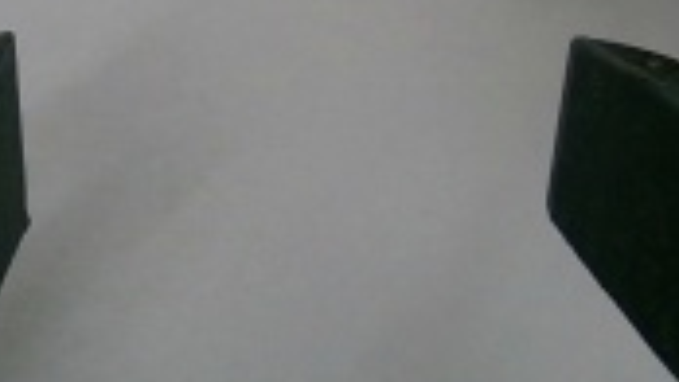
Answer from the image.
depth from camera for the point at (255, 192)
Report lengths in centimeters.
It's roughly 16.5 centimeters from the lens.
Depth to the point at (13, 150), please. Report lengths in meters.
Estimated at 0.095 meters.
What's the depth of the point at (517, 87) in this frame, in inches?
8.5 inches.
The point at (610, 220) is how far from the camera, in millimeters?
Estimated at 102 millimeters.
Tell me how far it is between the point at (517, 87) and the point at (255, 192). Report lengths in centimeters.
Best guess: 8.2 centimeters.
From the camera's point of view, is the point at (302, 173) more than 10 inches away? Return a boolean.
false
